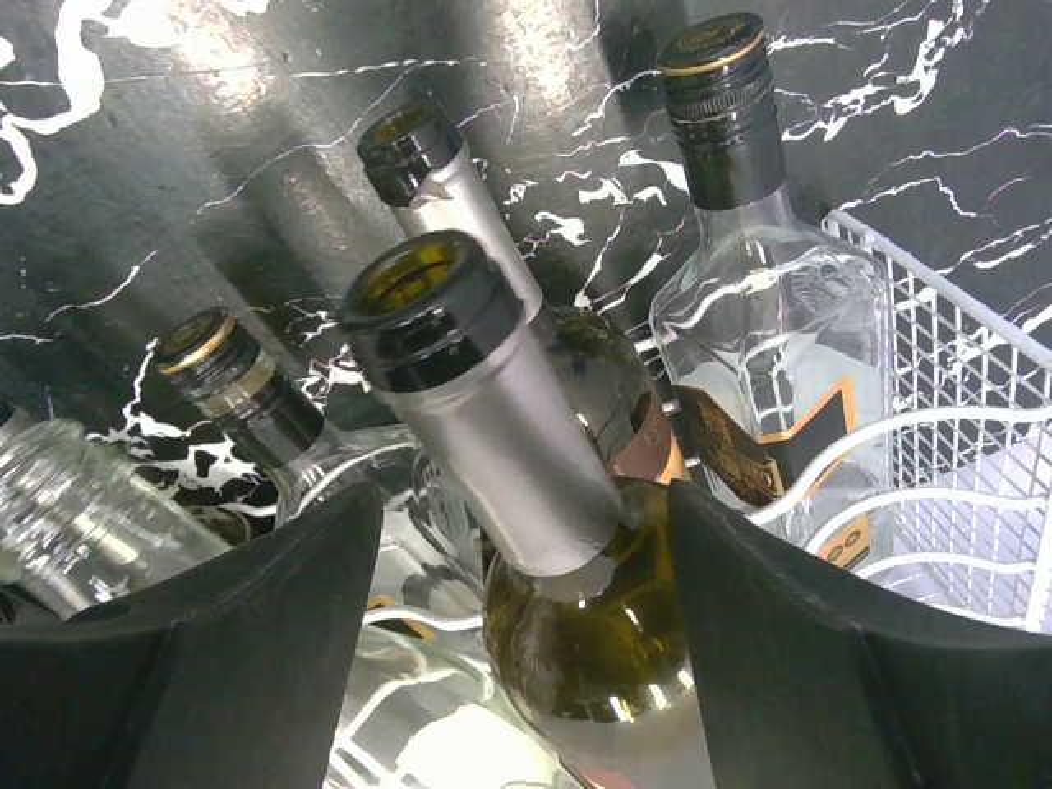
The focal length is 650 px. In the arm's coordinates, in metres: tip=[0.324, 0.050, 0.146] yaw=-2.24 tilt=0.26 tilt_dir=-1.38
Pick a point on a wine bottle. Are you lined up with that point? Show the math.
Wine bottle: at (221, 369)
Spot straight below the gripper: (520, 486)
Gap right in the picture ≈ -0.083 m
Gap up in the picture ≈ -0.008 m, after correcting for the viewing angle (in raw pixels, the point is above the landing spot)
Picture right, in the arm's axes = (cos(yaw), sin(yaw)) = (cos(-2.24), sin(-2.24)) = (-0.620, -0.784)
Picture up, in the arm's axes = (-sin(yaw), cos(yaw)) = (0.784, -0.620)
Move = gap right × picture right + gap up × picture up = -0.083 × (-0.620, -0.784) + (-0.008) × (0.784, -0.620) = (0.045, 0.070) m
Target = tip + move = (0.324, 0.050) + (0.045, 0.070) = (0.369, 0.120) m
Distance to move = √(0.045² + 0.070²) = 0.083 m
Lined up (within 0.02 m)? 0.083 ≥ 0.02, so no
